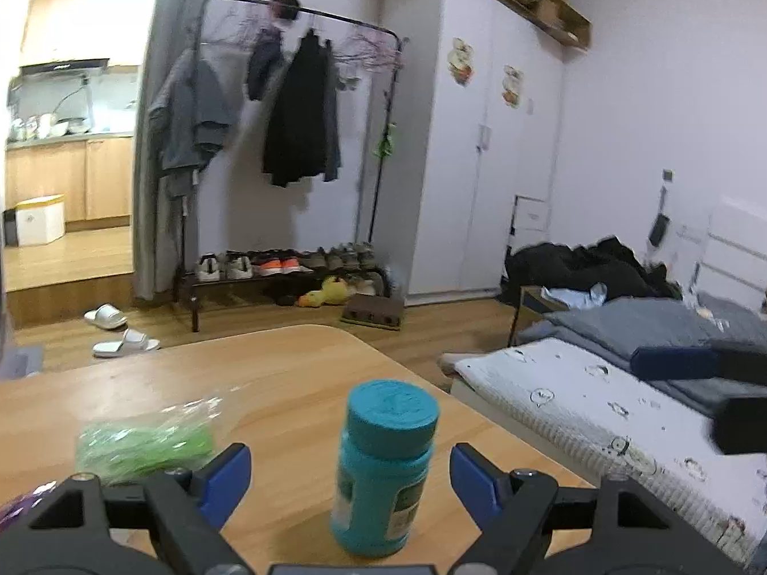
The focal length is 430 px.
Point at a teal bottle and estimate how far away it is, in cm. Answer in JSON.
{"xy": [385, 470], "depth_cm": 18.7}
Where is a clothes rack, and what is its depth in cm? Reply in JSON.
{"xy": [330, 13], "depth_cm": 155.7}
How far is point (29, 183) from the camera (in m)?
2.358
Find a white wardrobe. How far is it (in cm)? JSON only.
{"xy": [493, 157], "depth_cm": 207.7}
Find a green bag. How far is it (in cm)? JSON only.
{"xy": [146, 441], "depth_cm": 22.0}
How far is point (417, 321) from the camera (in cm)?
207.6
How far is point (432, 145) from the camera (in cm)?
184.9
